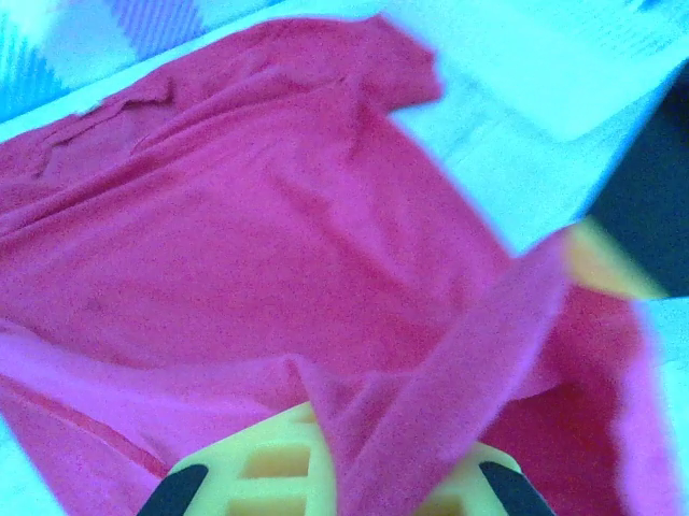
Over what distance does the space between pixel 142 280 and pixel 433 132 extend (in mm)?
286

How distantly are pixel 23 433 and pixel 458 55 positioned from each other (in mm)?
499

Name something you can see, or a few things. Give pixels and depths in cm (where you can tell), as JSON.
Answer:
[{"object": "t-shirt", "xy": [237, 214], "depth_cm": 36.5}, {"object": "pale basket", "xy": [560, 65]}]

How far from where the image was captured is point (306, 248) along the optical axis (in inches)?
13.41

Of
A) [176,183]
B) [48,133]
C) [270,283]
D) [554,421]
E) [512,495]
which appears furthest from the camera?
[48,133]

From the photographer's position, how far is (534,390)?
0.852 feet

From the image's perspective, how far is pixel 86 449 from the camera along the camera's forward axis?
28.0 centimetres

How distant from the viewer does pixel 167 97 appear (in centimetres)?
45.5

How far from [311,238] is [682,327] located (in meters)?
0.267

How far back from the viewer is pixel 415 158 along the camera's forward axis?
1.238ft

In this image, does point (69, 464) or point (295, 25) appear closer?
point (69, 464)

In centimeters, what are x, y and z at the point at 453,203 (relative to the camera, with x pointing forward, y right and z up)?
(34.9, 9.5, 4.6)

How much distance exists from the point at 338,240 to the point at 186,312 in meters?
0.130

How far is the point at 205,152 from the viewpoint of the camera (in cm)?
40.8

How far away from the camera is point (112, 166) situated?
0.403m

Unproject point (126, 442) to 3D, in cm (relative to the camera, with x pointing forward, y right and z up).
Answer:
(27.6, -14.0, -12.1)

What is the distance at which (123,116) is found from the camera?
0.448 metres

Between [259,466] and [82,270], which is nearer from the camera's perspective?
[259,466]
